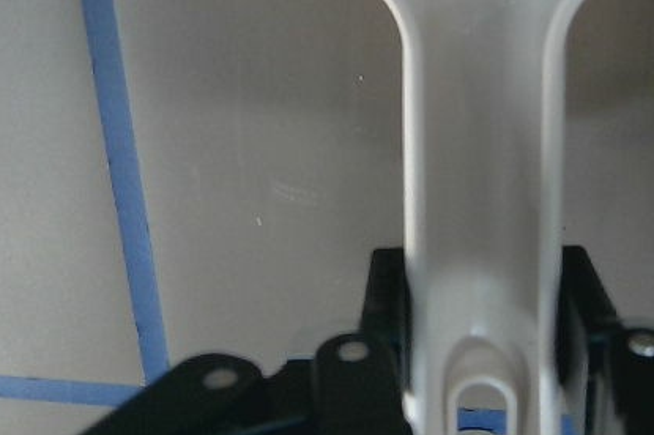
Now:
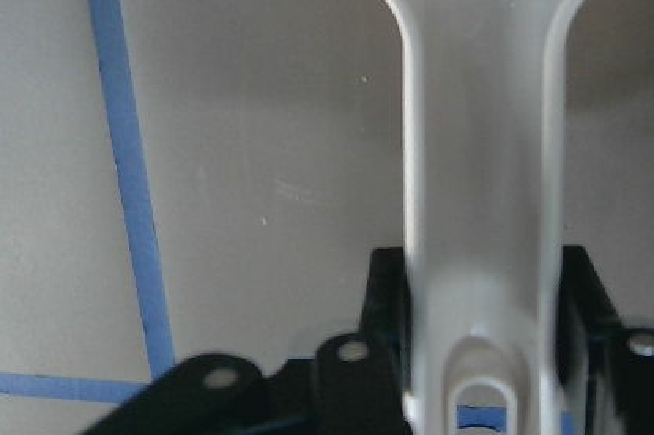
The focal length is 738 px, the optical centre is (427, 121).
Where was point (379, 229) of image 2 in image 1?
[376, 231]
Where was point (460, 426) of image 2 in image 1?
[459, 427]
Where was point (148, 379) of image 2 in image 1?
[142, 381]
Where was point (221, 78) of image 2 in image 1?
[216, 77]
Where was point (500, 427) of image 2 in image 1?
[498, 430]
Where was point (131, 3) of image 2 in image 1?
[125, 2]
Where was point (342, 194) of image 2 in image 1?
[339, 195]
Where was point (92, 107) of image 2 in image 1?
[85, 108]
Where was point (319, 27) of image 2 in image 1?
[315, 26]
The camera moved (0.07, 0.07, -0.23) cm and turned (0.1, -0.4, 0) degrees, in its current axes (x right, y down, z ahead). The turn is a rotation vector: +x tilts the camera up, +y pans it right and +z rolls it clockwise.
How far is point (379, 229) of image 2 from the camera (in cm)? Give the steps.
Same point in image 1: (376, 231)
Lens distortion: small
With the camera's turn undone = (376, 231) rotated by (-0.1, 0.4, 0) degrees = (381, 232)
Shift in y = 232 - 229 = 3 px, too small to triangulate
Depth ≈ 23.0 cm
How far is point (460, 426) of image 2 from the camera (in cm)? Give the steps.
Same point in image 1: (459, 427)
Lens distortion: small
With the camera's turn undone = (459, 427) rotated by (-0.1, 0.4, 0) degrees = (464, 429)
Shift in x = 464 - 460 = 4 px, too small to triangulate
Depth ≈ 24.7 cm
